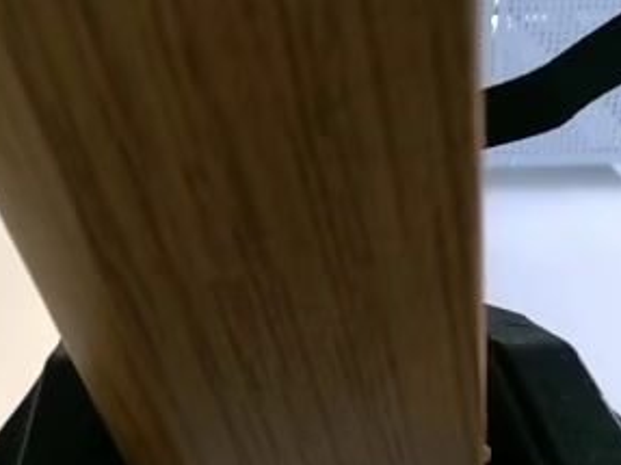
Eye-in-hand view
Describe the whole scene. A large brown piece with a wood-like grain fills most of the view, very close to the camera. Black parts, probably the gripper's, show at the lower left and lower right. Behind it are pale surfaces, with a dark strip and a whitish dotted panel at the upper right.
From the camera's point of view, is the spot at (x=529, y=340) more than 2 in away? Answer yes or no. yes
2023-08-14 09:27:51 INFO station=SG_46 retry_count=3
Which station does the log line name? The log line names station SG_46.
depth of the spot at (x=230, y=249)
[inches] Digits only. 2.1
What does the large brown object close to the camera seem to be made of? Wood
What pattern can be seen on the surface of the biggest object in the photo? Dark streaky grain lines
